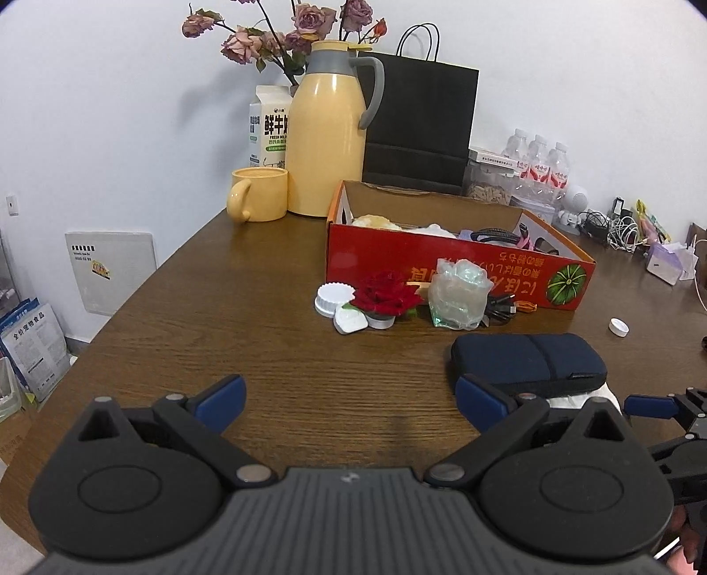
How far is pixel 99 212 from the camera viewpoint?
0.800 m

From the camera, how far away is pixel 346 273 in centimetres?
34.1

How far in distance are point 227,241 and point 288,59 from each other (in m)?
0.410

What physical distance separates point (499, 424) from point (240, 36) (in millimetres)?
625

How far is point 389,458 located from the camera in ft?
0.597

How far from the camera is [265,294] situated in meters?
0.327

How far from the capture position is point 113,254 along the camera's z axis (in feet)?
2.843

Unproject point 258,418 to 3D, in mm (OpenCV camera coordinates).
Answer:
(-60, 79, 198)

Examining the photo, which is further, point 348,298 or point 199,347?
point 348,298

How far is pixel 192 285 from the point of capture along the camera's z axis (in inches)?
13.04

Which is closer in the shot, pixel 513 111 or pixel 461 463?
pixel 461 463

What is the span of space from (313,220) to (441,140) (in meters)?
0.322

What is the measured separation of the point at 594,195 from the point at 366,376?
93.2cm

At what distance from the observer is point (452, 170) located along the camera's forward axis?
63.5 centimetres

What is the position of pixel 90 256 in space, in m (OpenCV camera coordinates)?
(-0.899, -0.134, 0.868)

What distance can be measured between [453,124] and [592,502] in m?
0.690

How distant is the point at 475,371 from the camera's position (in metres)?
0.220

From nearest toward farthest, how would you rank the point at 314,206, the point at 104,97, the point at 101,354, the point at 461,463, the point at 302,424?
the point at 461,463, the point at 302,424, the point at 101,354, the point at 314,206, the point at 104,97

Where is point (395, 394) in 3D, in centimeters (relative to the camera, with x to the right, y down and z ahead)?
(3.1, 7.1, 22.9)

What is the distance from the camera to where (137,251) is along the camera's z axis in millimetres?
862

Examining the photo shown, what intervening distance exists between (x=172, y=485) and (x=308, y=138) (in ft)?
1.726

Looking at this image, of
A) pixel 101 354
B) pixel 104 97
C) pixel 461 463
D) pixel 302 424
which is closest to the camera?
pixel 461 463

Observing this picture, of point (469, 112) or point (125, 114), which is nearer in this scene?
point (469, 112)
